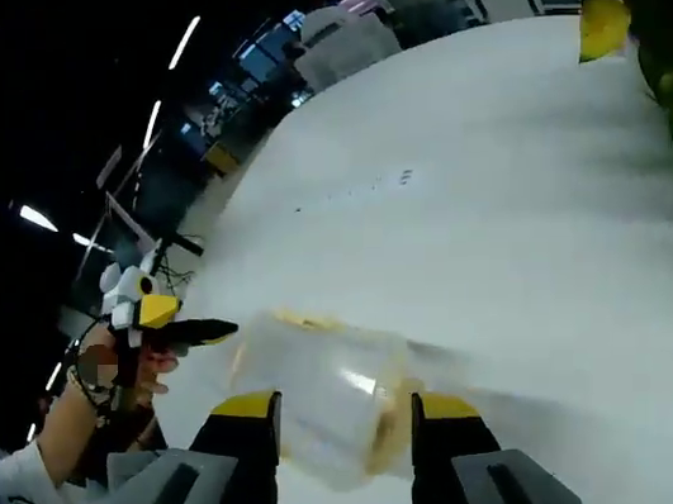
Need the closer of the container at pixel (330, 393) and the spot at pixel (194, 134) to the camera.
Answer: container at pixel (330, 393)
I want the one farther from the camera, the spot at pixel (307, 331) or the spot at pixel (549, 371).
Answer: spot at pixel (307, 331)
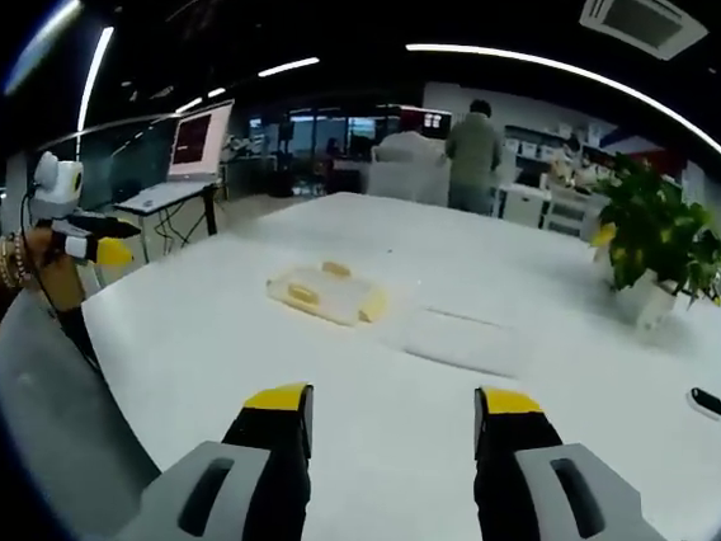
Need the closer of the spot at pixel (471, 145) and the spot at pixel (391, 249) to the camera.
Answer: spot at pixel (391, 249)
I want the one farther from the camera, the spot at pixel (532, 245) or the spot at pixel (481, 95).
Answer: spot at pixel (481, 95)
